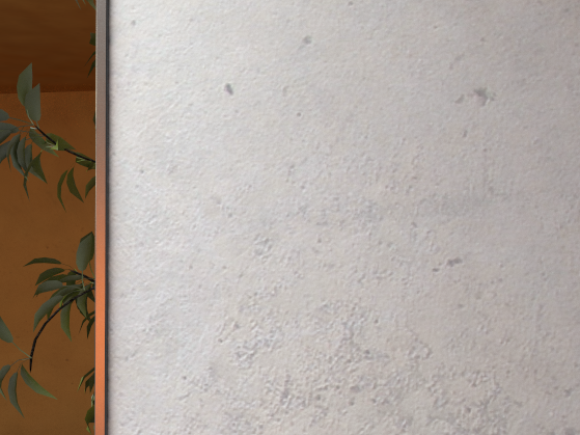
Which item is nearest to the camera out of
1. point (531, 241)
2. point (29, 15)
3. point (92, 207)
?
point (531, 241)

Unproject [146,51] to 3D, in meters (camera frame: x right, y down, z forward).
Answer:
(-0.25, -0.29, 1.61)

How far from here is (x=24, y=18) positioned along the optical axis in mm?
5532

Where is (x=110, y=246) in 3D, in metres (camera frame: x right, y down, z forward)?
(-0.31, 0.05, 1.60)

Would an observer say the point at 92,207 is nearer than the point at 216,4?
No

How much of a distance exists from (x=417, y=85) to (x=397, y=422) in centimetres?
56

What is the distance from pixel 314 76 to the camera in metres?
1.57

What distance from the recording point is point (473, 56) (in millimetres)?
1544

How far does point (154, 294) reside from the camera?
158cm

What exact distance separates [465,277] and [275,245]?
1.06 feet

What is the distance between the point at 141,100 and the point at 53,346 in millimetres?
6238

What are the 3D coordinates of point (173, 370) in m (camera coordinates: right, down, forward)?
(-0.20, 0.26, 1.57)

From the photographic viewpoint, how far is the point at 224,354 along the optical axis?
1.56 m

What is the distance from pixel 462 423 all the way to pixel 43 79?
6230 mm

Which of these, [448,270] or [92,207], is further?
[92,207]

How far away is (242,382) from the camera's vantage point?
5.10ft

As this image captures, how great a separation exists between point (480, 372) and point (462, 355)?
0.04 metres

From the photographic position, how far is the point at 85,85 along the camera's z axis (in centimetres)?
740

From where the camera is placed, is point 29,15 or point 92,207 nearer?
point 29,15

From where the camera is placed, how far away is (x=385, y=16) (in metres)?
1.57

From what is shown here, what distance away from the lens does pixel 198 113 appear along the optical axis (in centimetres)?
160

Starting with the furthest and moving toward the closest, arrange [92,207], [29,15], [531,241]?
[92,207], [29,15], [531,241]

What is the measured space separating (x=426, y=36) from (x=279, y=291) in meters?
0.50
